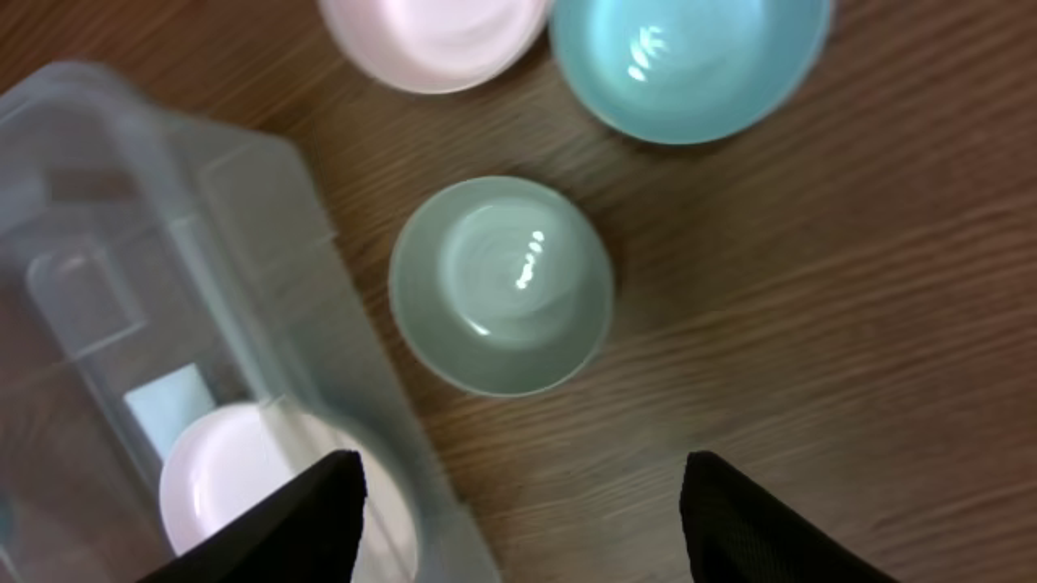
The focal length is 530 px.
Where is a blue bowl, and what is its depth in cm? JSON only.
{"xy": [682, 67], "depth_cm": 28.0}
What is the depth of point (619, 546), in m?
0.35
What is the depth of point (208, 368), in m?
0.38
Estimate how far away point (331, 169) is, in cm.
33.0
